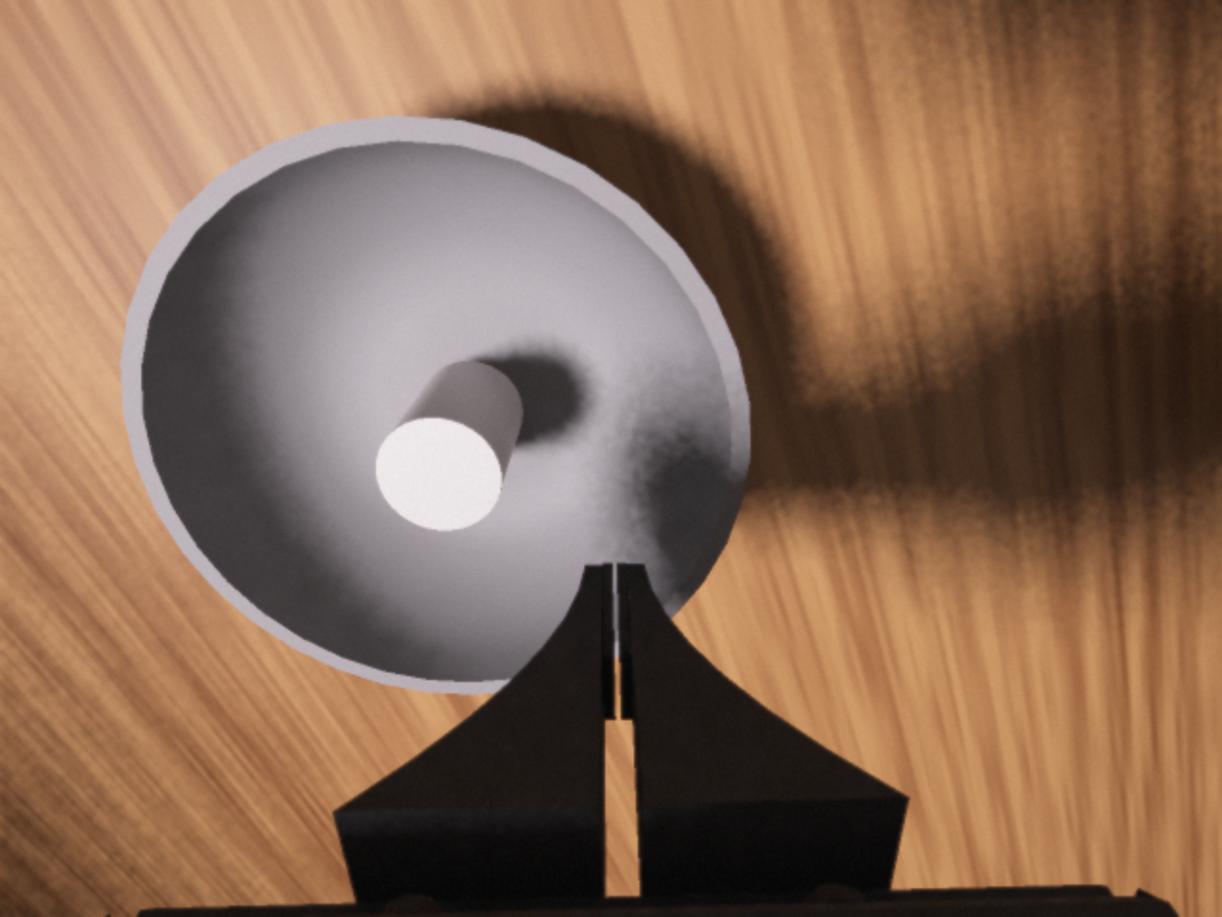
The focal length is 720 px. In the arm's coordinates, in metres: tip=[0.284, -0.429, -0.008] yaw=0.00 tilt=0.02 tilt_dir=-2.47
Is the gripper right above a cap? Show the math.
Cap: at (451, 447)
Spot straight below the gripper: (615, 504)
Offset right in the picture ~ -0.025 m
Offset up in the picture ~ 0.024 m
Picture right, in the arm's axes = (cos(yaw), sin(yaw)) = (cos(0.00), sin(0.00)) = (1.000, 0.000)
Picture up, in the arm's axes = (-sin(yaw), cos(yaw)) = (0.000, 1.000)
Move = offset right * picture right + offset up * picture up = -0.025 * (1.000, 0.000) + 0.024 * (0.000, 1.000) = (-0.025, 0.024) m
Target = tip + move = (0.284, -0.429) + (-0.025, 0.024) = (0.259, -0.405) m
Distance to move = sqrt((-0.025)**2 + 0.024**2) = 0.035 m
Lined up (within 0.02 m)? 0.035 >= 0.02, so no
